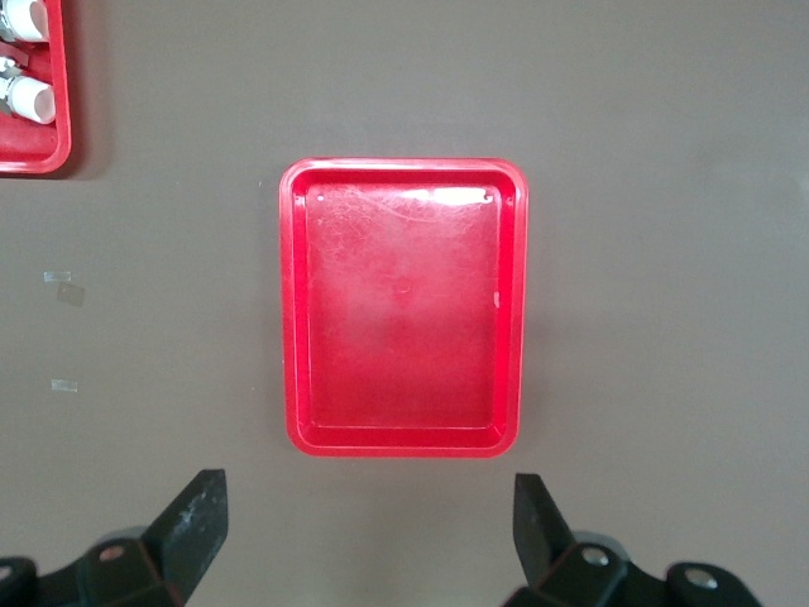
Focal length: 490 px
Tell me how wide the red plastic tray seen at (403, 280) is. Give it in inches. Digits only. 10.4
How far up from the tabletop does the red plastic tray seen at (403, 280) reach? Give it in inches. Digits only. 1.2
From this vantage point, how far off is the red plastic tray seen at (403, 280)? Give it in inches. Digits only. 22.1
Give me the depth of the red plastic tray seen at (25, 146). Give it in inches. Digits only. 21.2
